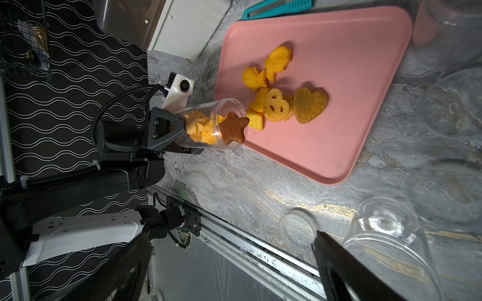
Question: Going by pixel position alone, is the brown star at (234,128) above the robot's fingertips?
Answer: Yes.

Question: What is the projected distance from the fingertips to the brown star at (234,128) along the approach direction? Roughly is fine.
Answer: 15 centimeters or so.

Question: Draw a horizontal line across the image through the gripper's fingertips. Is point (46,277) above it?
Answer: No.

